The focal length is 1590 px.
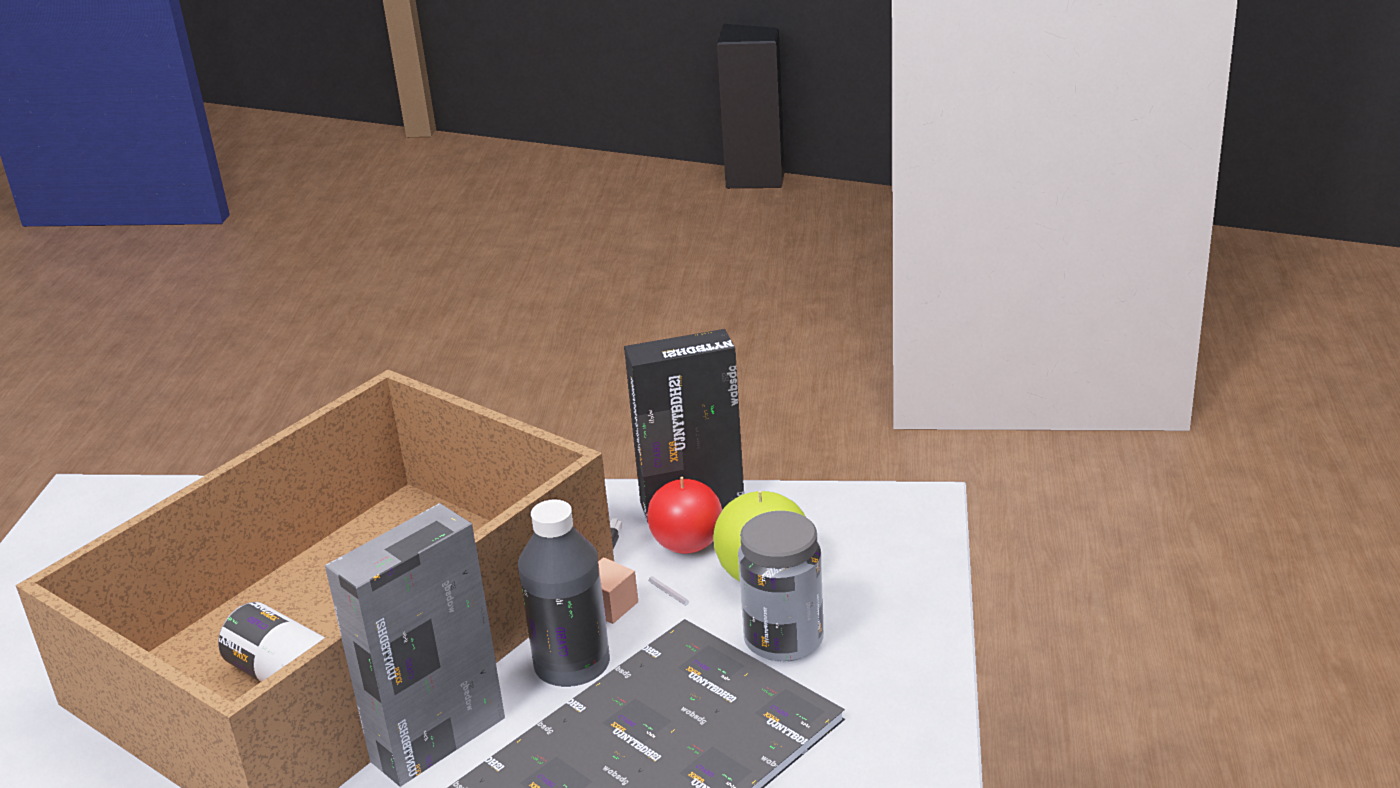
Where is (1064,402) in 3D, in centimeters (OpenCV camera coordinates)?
(66.4, 1.5, 289.8)

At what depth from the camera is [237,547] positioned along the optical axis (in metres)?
1.355

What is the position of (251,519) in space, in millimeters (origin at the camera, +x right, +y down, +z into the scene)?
(-383, 107, 1359)

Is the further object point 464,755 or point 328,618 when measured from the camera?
point 328,618

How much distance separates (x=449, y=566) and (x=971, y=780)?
15.76 inches

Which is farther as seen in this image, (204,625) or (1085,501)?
(1085,501)

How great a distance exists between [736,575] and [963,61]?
1506mm

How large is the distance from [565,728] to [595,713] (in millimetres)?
26

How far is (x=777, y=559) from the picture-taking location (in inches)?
47.16

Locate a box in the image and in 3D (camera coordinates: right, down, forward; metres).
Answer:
(686, 414), at (-0.012, 0.018, 1.377)

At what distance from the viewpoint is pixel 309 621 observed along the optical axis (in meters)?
1.332

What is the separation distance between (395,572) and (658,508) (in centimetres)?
32.2

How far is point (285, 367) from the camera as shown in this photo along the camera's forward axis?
333.3 centimetres

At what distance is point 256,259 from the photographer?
12.466 ft

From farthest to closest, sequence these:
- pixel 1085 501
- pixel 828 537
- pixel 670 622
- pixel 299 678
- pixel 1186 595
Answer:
1. pixel 1085 501
2. pixel 1186 595
3. pixel 828 537
4. pixel 670 622
5. pixel 299 678

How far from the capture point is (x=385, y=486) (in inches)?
58.18

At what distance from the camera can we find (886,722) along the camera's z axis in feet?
3.895

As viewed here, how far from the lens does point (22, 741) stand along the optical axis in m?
1.231
